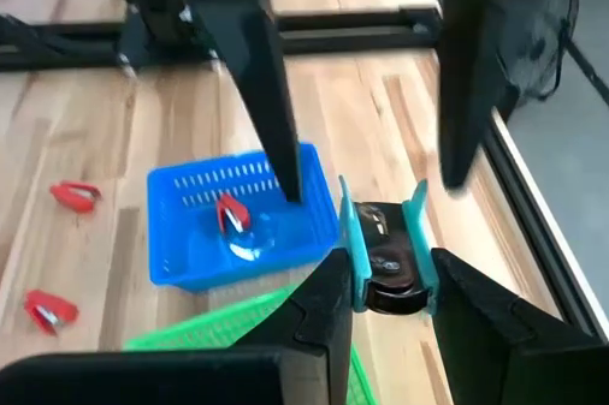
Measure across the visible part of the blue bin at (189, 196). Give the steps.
Real size ~ 15.3 cm
Opposite edges: (148, 235), (332, 201)
Size in pixels = sqrt((332 - 148)**2 + (235 - 201)**2) = 187 px
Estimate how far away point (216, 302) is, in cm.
34.7
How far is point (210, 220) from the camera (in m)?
0.388
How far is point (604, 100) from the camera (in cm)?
189.2
